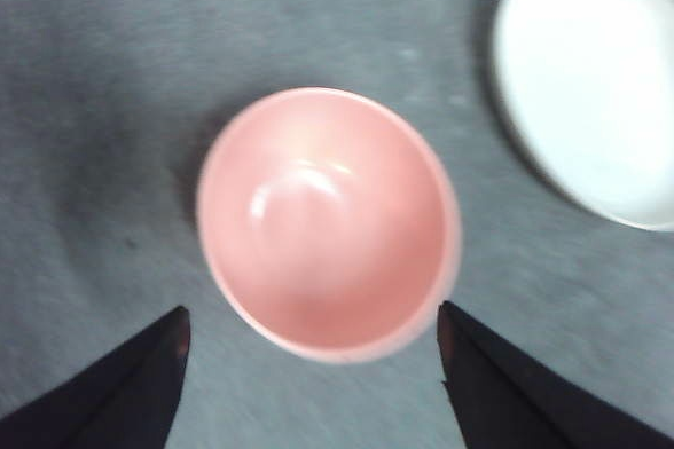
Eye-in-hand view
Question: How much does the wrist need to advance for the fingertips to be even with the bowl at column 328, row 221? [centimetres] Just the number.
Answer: 15.7

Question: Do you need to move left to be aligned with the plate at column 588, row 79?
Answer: Nope.

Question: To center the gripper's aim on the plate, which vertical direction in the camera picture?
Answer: up

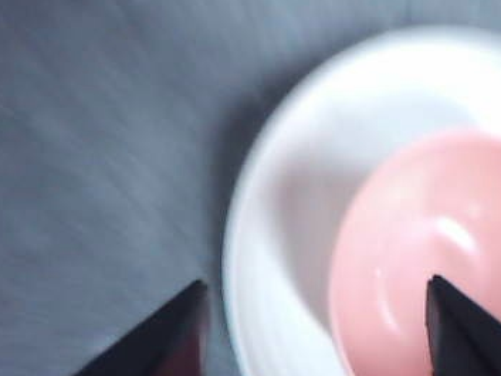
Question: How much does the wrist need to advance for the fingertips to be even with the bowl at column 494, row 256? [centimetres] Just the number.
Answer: 15.1

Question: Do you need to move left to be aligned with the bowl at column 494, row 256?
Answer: Nope.

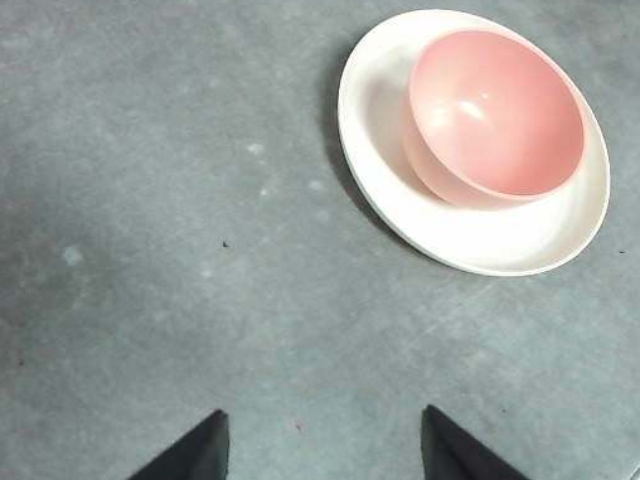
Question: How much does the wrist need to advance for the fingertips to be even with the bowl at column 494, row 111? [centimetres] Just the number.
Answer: 32.0

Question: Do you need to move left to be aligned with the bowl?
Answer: Nope.

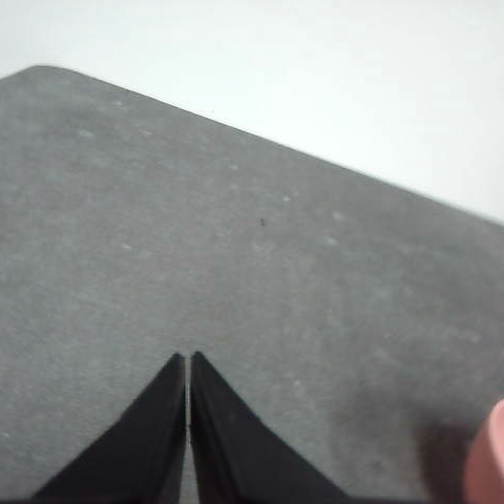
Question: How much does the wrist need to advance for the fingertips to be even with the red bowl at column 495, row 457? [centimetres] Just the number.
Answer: 7.9

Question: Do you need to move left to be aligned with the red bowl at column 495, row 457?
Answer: Nope.

